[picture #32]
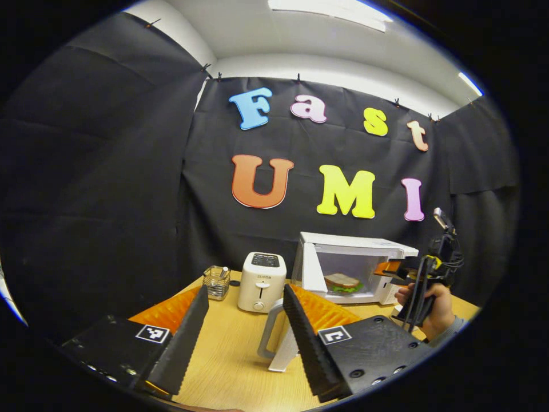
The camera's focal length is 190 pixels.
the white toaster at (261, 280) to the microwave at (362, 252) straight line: 30.0 cm
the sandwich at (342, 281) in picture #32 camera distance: 49.0 cm
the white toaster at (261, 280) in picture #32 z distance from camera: 42.6 cm
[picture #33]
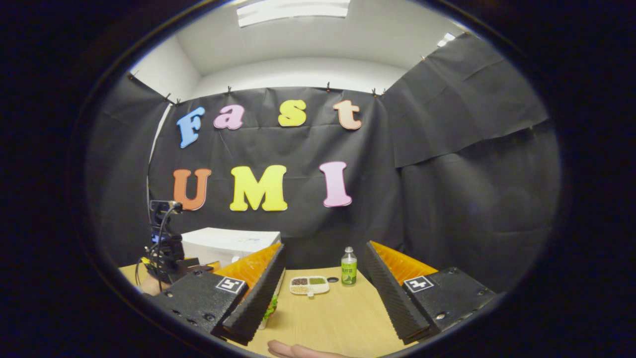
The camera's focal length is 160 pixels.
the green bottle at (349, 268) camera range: 52.0 cm
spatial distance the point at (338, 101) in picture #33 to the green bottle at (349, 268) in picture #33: 120.2 cm
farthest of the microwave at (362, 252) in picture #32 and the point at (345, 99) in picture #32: The point at (345, 99) in picture #32
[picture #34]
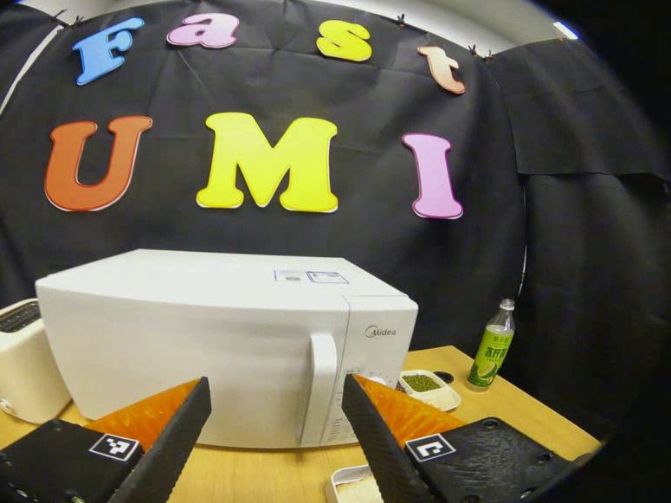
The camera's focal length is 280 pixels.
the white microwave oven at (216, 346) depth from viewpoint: 20.8 cm
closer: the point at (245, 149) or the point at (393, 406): The point at (393, 406)
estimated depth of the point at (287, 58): 60.2 cm
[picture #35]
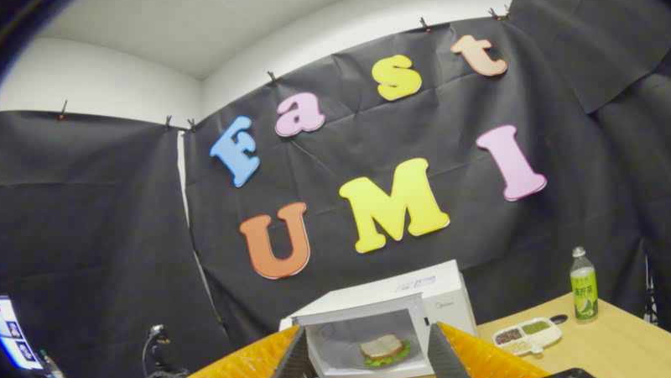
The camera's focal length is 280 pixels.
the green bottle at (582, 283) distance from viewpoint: 36.9 cm
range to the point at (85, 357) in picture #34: 17.3 cm
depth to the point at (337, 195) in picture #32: 89.9 cm
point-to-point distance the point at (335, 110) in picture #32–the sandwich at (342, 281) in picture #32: 103.4 cm
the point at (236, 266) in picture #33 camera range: 9.0 cm
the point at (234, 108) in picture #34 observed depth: 57.5 cm
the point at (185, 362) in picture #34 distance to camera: 20.2 cm
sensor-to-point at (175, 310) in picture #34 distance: 19.5 cm
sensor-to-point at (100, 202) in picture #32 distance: 43.0 cm
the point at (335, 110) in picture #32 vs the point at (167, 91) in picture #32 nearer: The point at (167, 91) in picture #32
